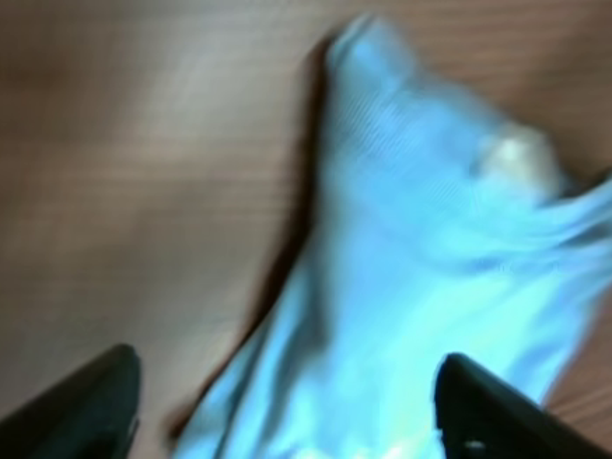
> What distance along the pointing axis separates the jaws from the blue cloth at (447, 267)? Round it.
9 centimetres
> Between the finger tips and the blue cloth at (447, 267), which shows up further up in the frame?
the blue cloth at (447, 267)
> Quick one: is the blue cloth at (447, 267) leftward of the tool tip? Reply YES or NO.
NO
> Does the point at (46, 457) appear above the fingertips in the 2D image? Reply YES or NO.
NO
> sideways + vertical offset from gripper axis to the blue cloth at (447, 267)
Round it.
right 7 centimetres, down 4 centimetres
